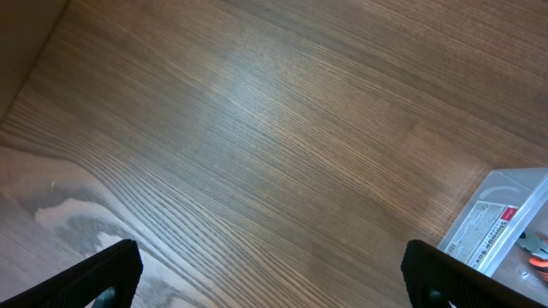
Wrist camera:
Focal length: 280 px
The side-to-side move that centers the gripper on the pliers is 27.4cm right.
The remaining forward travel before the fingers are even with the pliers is 15.4cm.
